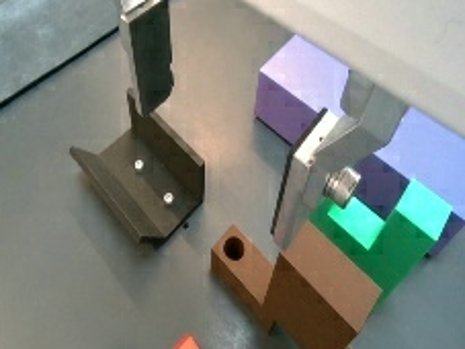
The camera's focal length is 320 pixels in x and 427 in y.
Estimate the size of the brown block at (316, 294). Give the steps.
Actual size: about 7.1 cm
Opposite edges: (284, 329), (349, 260)
Apparent size = sqrt((349 - 284)^2 + (329 - 260)^2) = 95 px
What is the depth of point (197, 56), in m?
0.47
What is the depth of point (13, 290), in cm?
31.2
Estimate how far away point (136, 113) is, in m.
0.37
